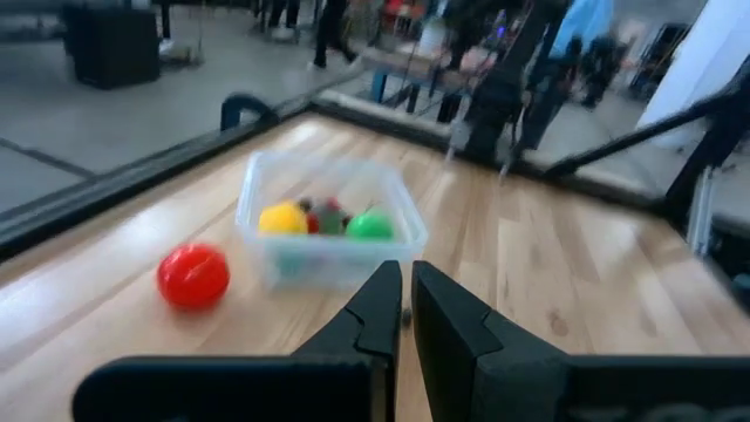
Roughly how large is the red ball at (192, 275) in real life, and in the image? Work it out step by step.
Physical span ≈ 5.1 cm
Opposite edges: (192, 243), (192, 310)
Span in the image = 310 − 243 = 67 px
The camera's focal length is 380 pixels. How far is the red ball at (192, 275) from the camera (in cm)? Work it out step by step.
Depth = focal length × physical span ÷ span in the image = 380 × 5.1 ÷ 67 = 28.9 cm
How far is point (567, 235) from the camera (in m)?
0.55
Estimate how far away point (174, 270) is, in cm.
27.6
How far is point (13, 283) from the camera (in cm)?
28.2
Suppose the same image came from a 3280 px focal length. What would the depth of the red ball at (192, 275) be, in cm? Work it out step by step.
Depth = focal length × physical span ÷ span in the image = 3280 × 5.1 ÷ 67 = 249.7 cm
